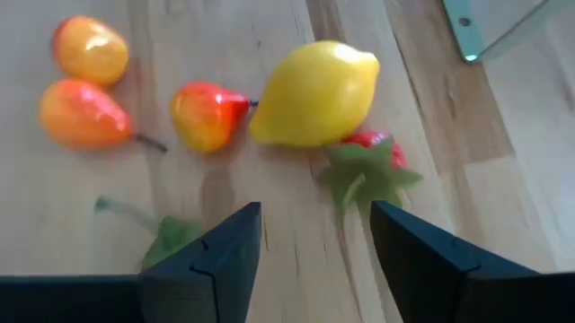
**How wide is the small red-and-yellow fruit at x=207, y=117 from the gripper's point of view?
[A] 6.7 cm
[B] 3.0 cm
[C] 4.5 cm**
B

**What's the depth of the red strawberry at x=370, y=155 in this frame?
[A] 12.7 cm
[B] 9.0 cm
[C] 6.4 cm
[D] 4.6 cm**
A

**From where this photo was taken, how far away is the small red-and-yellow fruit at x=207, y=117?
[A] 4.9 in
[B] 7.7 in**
A

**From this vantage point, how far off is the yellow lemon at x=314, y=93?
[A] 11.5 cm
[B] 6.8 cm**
A

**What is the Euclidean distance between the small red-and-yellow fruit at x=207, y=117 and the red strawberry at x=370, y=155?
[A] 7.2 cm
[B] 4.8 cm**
A

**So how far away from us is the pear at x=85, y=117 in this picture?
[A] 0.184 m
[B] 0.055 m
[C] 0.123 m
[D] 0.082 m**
C

